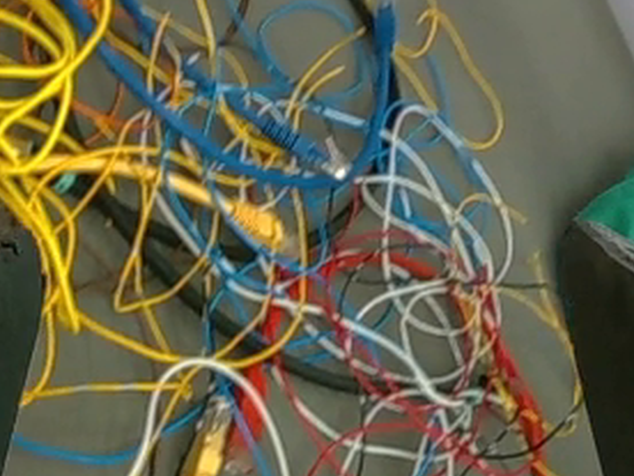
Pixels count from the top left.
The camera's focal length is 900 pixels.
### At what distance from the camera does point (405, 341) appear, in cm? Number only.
43.6

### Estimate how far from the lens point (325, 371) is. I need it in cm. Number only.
39.4

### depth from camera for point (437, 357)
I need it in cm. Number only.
46.5

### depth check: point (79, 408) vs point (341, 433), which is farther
point (341, 433)

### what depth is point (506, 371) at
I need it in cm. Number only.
49.9

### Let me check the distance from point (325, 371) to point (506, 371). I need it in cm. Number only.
14.5

